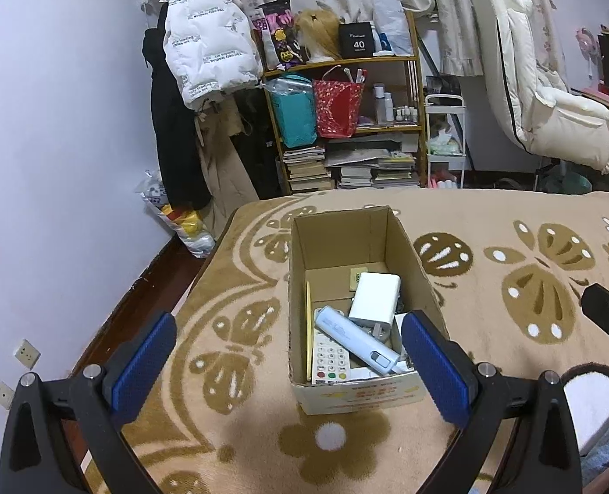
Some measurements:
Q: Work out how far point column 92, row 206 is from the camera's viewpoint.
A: Depth: 822 mm.
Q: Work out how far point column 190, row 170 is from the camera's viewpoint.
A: Depth: 1027 mm.
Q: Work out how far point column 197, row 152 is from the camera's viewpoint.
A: Depth: 1019 mm.
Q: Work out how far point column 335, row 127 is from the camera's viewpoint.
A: Depth: 1044 mm.
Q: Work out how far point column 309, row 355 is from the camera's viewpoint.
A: Depth: 287 mm.
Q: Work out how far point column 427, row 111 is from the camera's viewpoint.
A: Depth: 974 mm.
